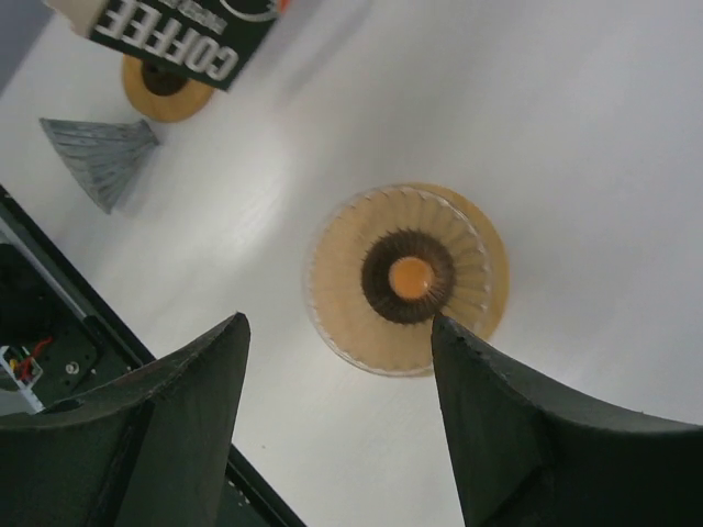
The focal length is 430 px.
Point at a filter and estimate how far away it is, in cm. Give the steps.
Location: (403, 255)
Edges: (317, 329), (491, 224)
Size in pixels = √((491 - 317)² + (329 - 224)²) = 203 px
Real size ≈ 12.6 cm
Distance = focal length × real size / size in pixels = 430 × 12.6 / 203 = 26.7 cm
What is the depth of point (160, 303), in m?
0.47
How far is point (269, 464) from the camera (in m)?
0.43
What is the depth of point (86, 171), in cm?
44.5
